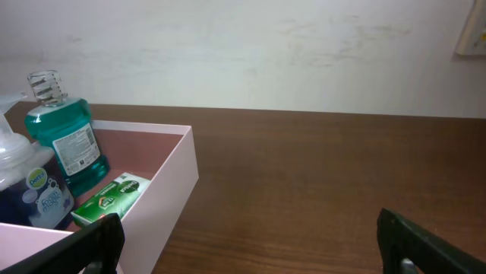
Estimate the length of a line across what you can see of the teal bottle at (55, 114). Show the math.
Real size ≈ 17.2 cm
Opposite edges: (28, 76), (102, 178)
Size in the image = √((102 − 28)² + (178 − 76)²) = 126 px
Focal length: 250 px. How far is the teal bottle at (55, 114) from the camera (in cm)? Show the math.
Distance from the camera = focal length × real size / size in the image = 250 × 17.2 / 126 = 34.1 cm
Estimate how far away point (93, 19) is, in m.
0.582
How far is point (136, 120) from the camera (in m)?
0.585
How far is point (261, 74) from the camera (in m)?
0.582
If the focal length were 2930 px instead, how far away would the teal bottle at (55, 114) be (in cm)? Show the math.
Distance from the camera = focal length × real size / size in the image = 2930 × 17.2 / 126 = 400.0 cm
